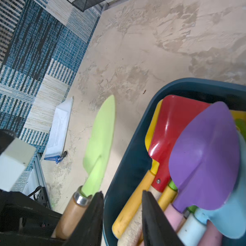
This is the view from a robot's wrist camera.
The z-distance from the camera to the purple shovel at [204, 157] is 0.147 m.
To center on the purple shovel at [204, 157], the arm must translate right.
